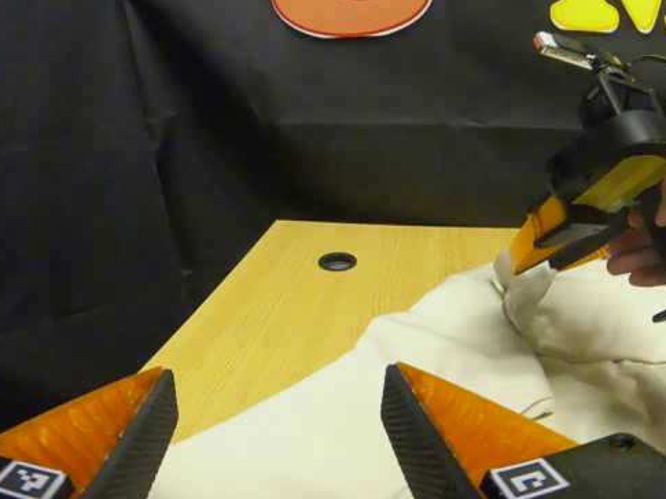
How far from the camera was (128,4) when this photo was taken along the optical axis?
617 mm

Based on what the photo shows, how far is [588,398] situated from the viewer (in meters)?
0.322

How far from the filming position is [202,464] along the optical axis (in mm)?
287

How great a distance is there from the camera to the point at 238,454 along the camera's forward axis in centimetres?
29.9

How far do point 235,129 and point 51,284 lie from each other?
1.554 feet

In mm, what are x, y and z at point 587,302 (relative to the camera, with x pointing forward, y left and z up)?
(458, -301, -80)

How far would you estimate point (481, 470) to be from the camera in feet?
0.294

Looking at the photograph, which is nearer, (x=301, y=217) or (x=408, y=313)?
(x=408, y=313)

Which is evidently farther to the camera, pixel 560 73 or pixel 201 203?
pixel 201 203

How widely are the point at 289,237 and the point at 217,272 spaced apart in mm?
273

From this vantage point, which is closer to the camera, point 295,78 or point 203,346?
point 203,346

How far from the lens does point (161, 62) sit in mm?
677

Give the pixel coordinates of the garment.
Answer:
(648,376)

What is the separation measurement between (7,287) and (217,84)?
0.565m

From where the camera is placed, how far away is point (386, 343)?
42.4 centimetres

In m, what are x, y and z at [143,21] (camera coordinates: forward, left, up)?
(0.635, 0.337, 0.462)

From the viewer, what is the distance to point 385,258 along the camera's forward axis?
0.628 meters

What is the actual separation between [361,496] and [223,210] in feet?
2.233
